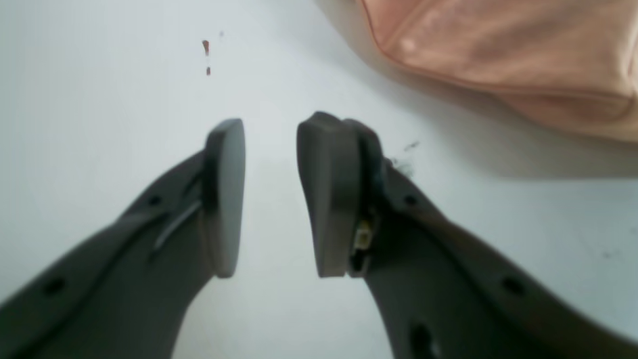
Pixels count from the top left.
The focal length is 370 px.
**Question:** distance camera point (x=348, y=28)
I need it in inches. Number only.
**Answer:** 7.5

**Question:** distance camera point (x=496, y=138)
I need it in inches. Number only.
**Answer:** 6.5

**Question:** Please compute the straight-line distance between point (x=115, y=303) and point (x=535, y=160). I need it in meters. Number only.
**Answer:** 0.163

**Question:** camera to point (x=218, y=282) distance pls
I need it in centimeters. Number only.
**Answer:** 17.1

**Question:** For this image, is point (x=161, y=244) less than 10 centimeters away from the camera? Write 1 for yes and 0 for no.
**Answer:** 1

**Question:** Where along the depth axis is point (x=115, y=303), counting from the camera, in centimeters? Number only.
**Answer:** 6.0

